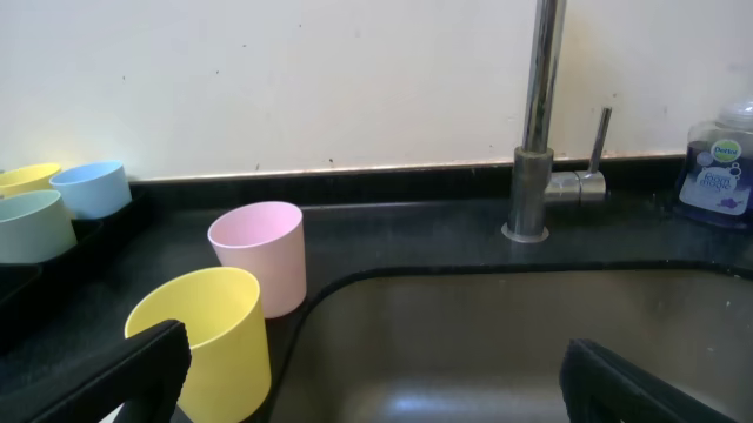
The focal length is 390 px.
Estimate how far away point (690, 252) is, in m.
0.37
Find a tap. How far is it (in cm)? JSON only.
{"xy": [542, 187], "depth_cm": 38.3}
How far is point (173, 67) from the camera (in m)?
0.46
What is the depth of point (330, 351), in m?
0.36
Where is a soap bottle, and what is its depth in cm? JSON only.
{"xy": [714, 182], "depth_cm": 41.2}
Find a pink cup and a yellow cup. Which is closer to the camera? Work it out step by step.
Pink cup: pixel (262, 229), depth ~ 34.7 cm
Yellow cup: pixel (207, 299), depth ~ 26.9 cm
Compare the depths: 26.9 < 34.7
Answer: yellow cup
